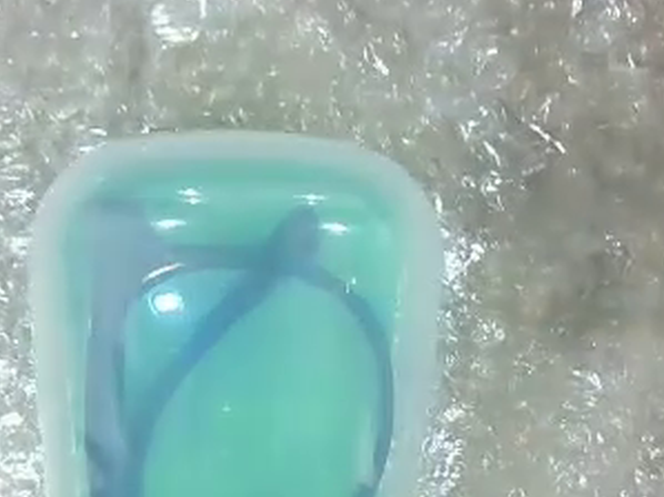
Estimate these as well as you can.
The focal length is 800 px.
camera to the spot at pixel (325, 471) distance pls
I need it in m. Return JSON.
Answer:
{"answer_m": 0.112}
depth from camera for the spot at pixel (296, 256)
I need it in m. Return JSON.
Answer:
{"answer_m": 0.110}
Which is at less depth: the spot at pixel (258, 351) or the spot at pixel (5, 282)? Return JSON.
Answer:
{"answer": "spot at pixel (258, 351)"}
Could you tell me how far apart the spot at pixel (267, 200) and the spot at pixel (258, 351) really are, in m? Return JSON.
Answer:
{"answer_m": 0.021}
